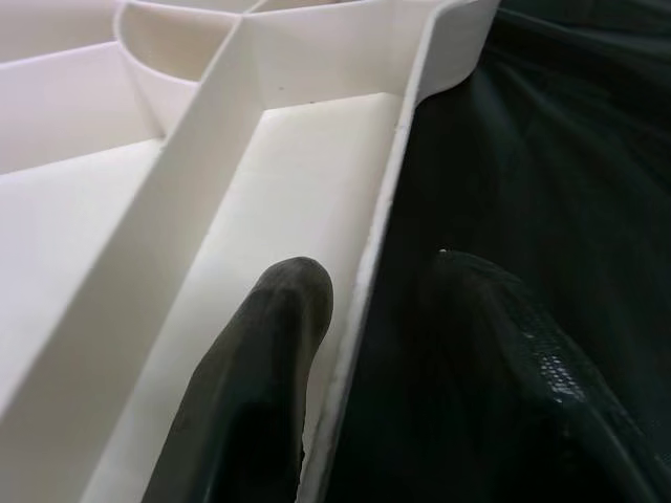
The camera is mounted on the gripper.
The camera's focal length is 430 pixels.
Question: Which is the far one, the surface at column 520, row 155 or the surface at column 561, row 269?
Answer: surface at column 520, row 155

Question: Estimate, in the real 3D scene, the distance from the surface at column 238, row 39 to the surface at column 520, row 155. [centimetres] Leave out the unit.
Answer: 11.8

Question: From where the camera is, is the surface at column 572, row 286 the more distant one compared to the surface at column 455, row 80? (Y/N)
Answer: N

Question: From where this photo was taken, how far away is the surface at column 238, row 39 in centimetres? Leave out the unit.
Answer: 16.2

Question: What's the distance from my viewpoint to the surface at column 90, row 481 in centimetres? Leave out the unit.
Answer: 10.3

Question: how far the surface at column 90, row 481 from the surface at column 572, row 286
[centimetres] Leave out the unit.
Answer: 14.1

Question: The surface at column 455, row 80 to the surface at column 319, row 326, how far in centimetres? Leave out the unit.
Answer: 15.4

